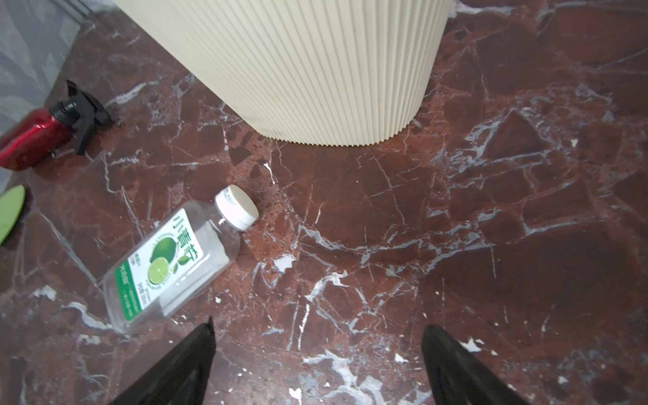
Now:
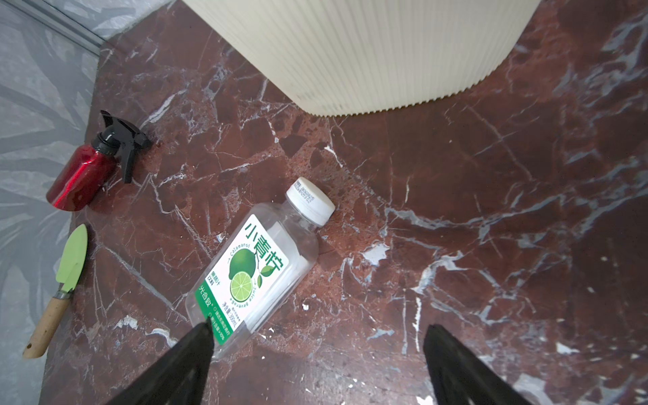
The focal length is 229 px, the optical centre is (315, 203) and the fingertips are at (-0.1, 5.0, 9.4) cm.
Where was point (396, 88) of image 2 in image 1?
[322, 130]
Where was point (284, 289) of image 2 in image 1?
[198, 280]
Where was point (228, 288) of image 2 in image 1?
[147, 270]
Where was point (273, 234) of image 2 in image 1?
[195, 229]
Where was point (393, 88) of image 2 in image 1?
[320, 130]
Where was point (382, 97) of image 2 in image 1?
[312, 134]
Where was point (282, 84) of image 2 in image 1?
[231, 104]
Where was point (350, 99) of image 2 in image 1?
[286, 129]
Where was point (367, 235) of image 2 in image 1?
[280, 245]
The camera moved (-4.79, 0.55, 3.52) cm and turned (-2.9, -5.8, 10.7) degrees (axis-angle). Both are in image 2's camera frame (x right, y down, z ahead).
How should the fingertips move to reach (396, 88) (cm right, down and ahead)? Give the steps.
Same point in image 1: (322, 130)
Lens distortion: small
Corrected for the turn = (322, 130) rotated by (2.9, 5.8, -10.7) degrees = (330, 114)
Disparity in x = 330 - 396 = -66 px
Pixels from centre = 330 - 315 = 15 px
Depth = (focal length * move right - pixels from centre * move ahead) / disparity = (229 * (-4.79) - 15 * 3.52) / (-66) = (-1096.91 - 52.8) / (-66) = -1149.71 / (-66) = 17.4 cm
Right of the camera: about 6.1 cm
Down from the camera: about -8.2 cm
Offset = (right, down, depth) - fingertips = (6.1, -8.2, 17.4) - (-0.1, 5.0, 9.4) = (6.2, -13.2, 8.0) cm
Between the fingers? no
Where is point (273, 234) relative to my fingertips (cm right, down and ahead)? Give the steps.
Same point in image 1: (195, 229)
Lens distortion: small
Corrected for the turn = (195, 229) rotated by (2.9, 5.8, -10.7) degrees = (229, 235)
Disparity in x = 229 - 273 = -44 px
Pixels from centre = 229 - 315 = -86 px
Depth = (focal length * move right - pixels from centre * move ahead) / disparity = (229 * (-4.79) - (-86) * 3.52) / (-44) = (-1096.91 - (-302.72)) / (-44) = -794.19 / (-44) = 18.0 cm
Right of the camera: about -3.3 cm
Down from the camera: about 2.3 cm
Offset = (right, down, depth) - fingertips = (-3.3, 2.3, 18.0) - (-0.1, 5.0, 9.4) = (-3.2, -2.7, 8.6) cm
Between the fingers? no
